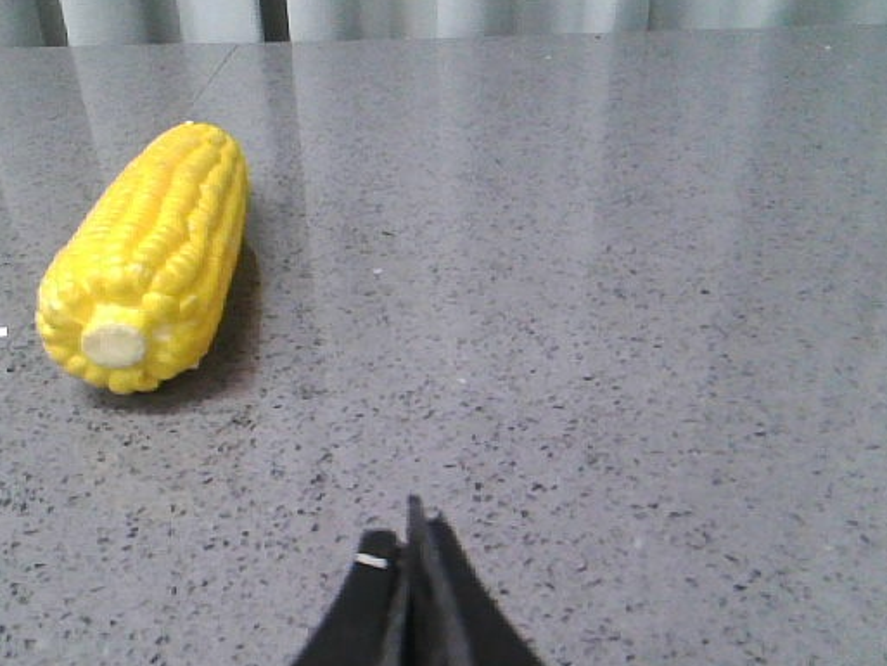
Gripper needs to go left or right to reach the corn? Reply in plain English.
Should be left.
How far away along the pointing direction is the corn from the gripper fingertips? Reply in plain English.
Still 13.1 cm.
